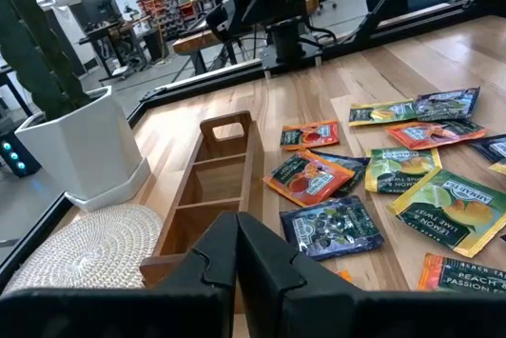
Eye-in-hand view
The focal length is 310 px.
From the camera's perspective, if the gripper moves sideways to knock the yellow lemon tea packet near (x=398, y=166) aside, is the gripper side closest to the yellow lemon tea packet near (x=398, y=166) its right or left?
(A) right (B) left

A

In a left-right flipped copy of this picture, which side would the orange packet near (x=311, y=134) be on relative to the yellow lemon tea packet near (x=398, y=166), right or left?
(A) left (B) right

B

